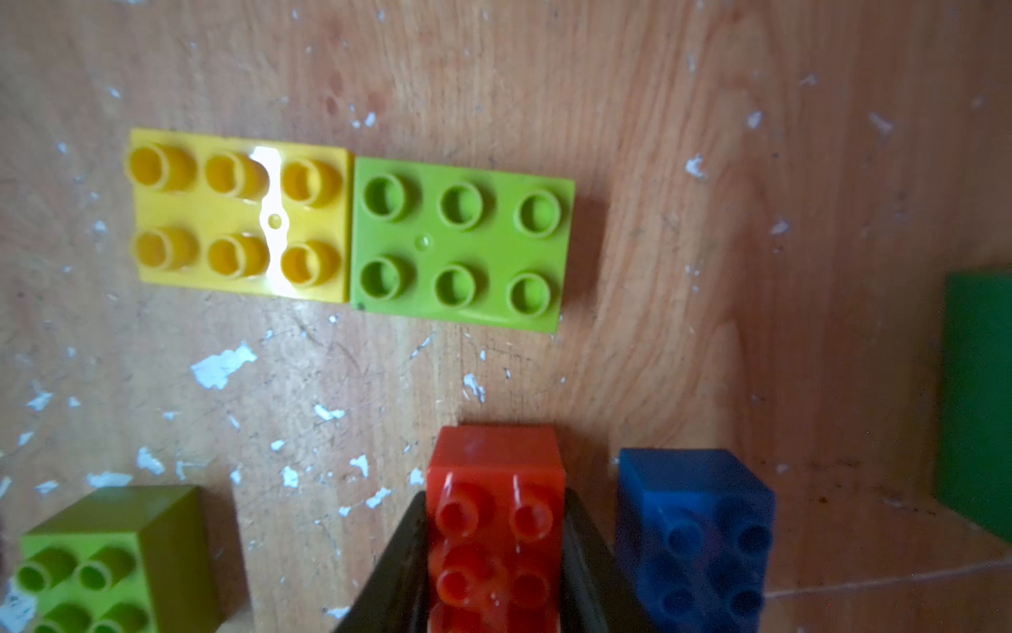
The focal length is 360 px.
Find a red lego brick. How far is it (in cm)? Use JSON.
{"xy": [497, 476], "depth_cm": 7.7}
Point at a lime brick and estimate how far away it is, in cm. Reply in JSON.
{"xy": [458, 236], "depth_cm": 7.9}
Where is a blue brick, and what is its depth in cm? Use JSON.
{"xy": [693, 521], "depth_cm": 8.3}
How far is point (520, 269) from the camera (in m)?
0.079
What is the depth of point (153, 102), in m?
0.094
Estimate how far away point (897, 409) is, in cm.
10.1
